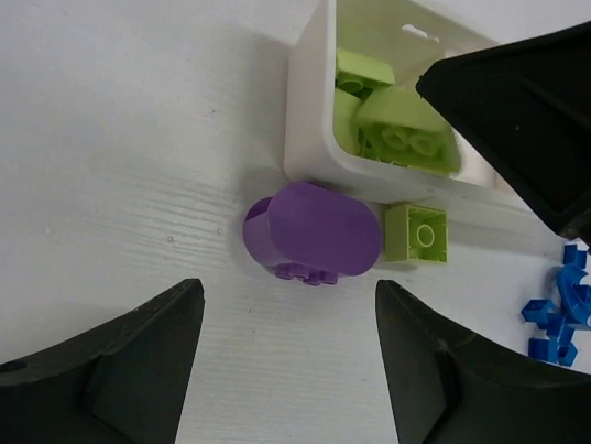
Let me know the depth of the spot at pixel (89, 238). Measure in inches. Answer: Approximately 7.3 in.
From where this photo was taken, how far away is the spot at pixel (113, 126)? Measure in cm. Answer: Approximately 19.8 cm.
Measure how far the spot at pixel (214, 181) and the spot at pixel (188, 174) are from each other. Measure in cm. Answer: Approximately 1.3 cm.
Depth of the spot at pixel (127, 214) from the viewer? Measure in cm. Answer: Approximately 19.4 cm.
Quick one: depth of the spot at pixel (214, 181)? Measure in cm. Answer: Approximately 21.5 cm.
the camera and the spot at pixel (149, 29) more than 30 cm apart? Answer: No.
